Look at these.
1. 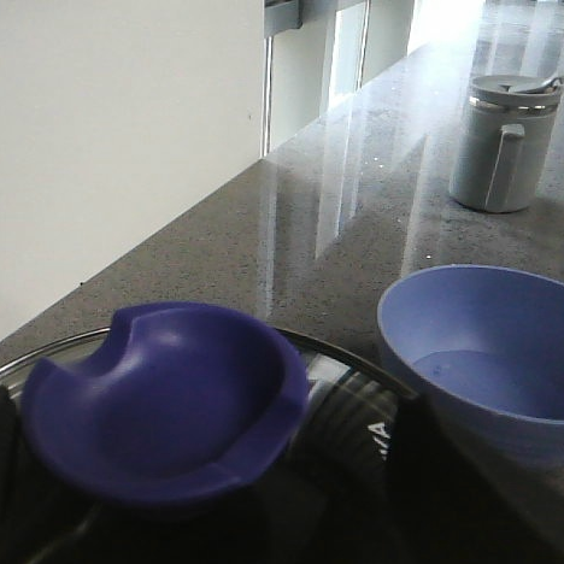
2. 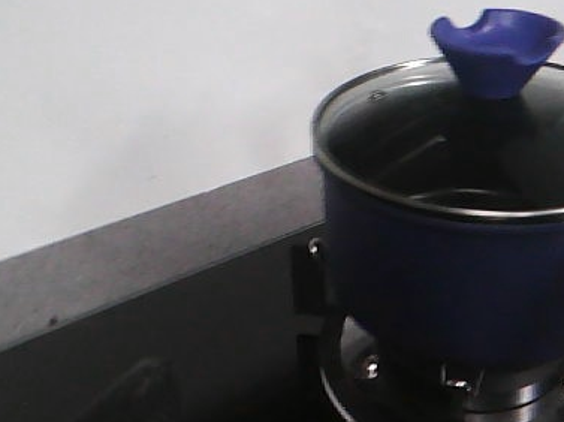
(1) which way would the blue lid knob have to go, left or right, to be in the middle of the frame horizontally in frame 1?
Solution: right
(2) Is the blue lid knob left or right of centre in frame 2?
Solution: right
